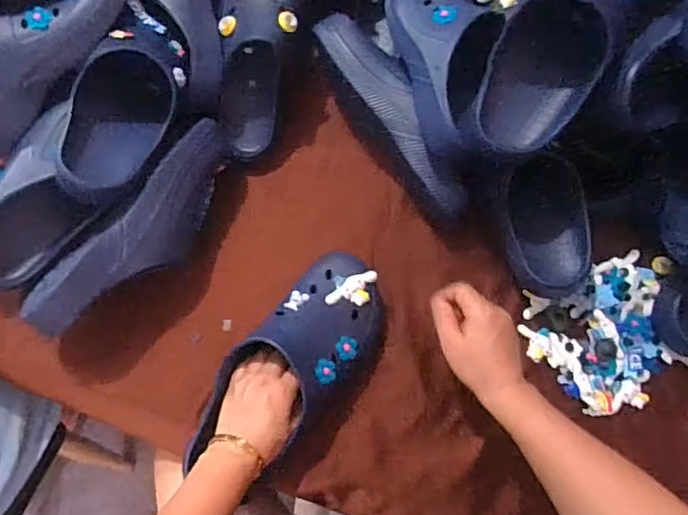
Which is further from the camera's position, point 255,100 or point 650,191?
point 255,100

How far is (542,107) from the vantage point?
0.56 metres

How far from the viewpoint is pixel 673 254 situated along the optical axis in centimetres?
64.9

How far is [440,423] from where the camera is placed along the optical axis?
616 mm

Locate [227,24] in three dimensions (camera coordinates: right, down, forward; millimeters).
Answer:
(-143, -286, 690)

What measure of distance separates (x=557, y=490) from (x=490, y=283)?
266 mm

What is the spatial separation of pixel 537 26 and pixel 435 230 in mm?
260

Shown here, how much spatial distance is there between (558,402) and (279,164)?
0.46m

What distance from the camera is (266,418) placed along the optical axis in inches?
21.39

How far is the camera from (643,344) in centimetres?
63.6

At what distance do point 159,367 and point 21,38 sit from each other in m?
0.39

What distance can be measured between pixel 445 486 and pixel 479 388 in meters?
0.13

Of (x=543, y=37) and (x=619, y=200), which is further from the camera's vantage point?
(x=619, y=200)

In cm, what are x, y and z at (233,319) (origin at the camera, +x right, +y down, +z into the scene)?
(-13.1, 7.3, 66.6)

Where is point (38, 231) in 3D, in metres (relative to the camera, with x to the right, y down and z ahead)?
(-0.350, -0.030, 0.646)

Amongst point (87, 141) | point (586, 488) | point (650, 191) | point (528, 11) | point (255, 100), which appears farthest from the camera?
point (255, 100)

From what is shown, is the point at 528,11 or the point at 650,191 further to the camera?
the point at 650,191

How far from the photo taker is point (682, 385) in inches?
24.70

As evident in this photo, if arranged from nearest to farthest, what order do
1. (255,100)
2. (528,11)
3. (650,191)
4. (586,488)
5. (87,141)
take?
(586,488) → (528,11) → (87,141) → (650,191) → (255,100)

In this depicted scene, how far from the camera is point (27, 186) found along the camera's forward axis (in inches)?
24.53

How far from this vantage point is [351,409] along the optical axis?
2.034 feet

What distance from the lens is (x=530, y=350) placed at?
64.4 centimetres

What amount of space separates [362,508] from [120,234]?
0.38 metres
